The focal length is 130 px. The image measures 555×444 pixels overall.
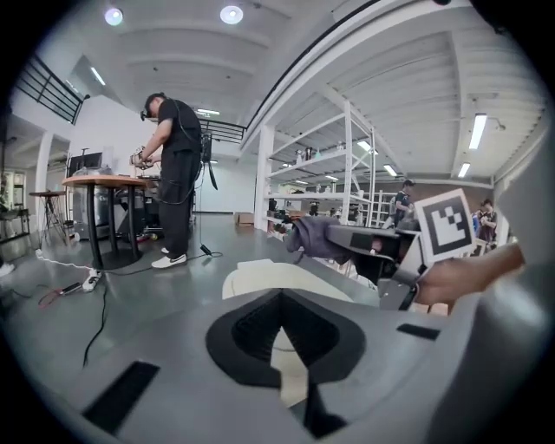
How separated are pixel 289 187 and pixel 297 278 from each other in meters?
1.91

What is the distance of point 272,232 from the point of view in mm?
2914

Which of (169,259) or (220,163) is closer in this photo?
(169,259)

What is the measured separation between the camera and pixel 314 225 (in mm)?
215

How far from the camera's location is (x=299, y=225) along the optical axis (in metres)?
0.22

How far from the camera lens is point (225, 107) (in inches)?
189.09

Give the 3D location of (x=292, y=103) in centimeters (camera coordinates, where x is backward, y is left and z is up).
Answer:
(-176.3, -23.6, 205.8)

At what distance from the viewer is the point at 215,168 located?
5.07 m

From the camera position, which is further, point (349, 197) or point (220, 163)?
point (220, 163)

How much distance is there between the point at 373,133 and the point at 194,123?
1.98 m

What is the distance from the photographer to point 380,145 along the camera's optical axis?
260.2 centimetres

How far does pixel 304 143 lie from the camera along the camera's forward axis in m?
1.80

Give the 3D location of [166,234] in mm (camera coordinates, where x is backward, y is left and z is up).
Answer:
(-877, 918, -90)

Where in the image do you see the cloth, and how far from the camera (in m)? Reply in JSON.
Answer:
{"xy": [317, 237], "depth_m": 0.210}

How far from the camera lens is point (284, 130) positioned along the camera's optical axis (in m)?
3.04

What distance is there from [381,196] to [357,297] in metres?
5.69

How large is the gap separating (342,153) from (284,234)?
186.4 centimetres

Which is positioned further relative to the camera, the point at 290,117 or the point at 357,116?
the point at 290,117
